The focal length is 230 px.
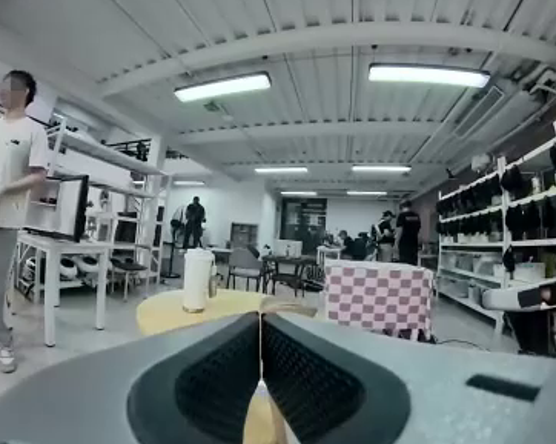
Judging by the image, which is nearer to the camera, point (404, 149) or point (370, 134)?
point (370, 134)

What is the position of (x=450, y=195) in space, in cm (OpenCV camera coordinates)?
(305.6, -40.9, 362.1)

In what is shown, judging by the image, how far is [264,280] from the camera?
3.390m

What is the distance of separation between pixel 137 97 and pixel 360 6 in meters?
3.254

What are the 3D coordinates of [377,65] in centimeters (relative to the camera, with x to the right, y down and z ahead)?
(92.3, -139.0, 175.9)

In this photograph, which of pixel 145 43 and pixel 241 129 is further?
pixel 241 129

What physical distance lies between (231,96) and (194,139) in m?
1.540

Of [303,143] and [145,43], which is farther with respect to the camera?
[303,143]

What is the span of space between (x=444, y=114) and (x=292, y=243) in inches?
121.30

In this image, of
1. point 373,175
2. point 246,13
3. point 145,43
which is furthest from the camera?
point 373,175

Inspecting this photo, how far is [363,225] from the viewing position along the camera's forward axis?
509.5 cm

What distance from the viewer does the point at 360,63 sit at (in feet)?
7.204

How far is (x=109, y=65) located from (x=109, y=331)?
3.078 meters

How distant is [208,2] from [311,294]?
422.3 centimetres

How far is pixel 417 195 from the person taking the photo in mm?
5189

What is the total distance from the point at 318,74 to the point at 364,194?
3192 mm

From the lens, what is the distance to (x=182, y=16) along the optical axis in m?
1.569

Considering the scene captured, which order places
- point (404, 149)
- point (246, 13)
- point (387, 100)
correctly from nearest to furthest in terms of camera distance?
point (246, 13) < point (387, 100) < point (404, 149)

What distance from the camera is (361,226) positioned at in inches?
200.70

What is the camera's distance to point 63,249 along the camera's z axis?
1213 millimetres

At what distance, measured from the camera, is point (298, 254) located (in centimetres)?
366.2

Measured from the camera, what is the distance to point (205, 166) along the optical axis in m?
4.728

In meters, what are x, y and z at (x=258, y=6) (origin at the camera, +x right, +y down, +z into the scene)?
(-0.129, -1.856, 1.526)
